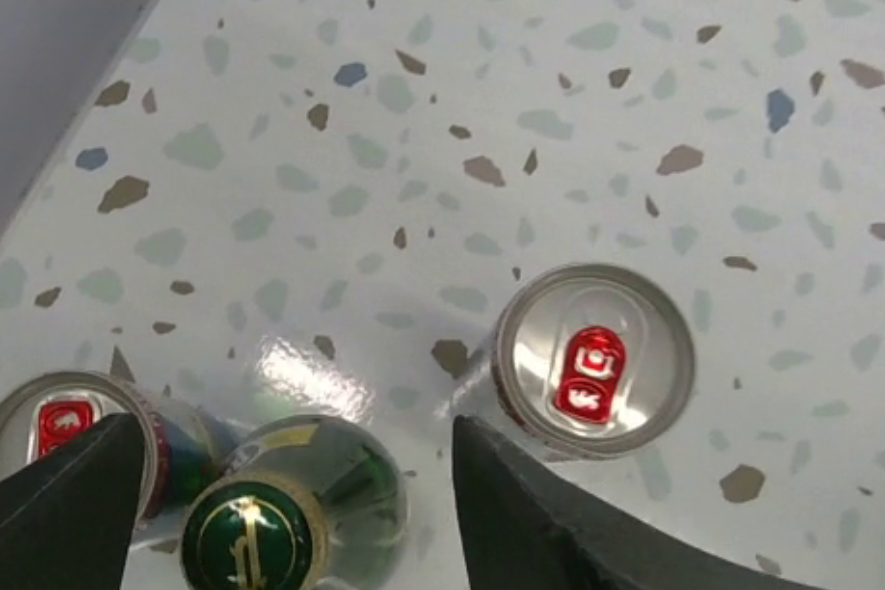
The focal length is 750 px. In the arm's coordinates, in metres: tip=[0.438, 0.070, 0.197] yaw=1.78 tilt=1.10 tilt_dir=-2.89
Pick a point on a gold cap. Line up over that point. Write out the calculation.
Gold cap: at (253, 546)
Where the gripper would land: (317, 447)
Error right in the picture ≈ -0.007 m
Error up in the picture ≈ -0.022 m
Picture right, in the arm's axes = (cos(yaw), sin(yaw)) = (cos(1.78), sin(1.78)) = (-0.208, 0.978)
Picture up, in the arm's axes = (-sin(yaw), cos(yaw)) = (-0.978, -0.208)
Move = error right × picture right + error up × picture up = -0.007 × (-0.208, 0.978) + (-0.022) × (-0.978, -0.208) = (0.023, -0.002) m
Target = tip + move = (0.438, 0.070) + (0.023, -0.002) = (0.461, 0.068) m
Length of the move = √(0.023² + (-0.002)²) = 0.023 m
Lined up before moving (within 0.02 m)? 0.023 ≥ 0.02, so no
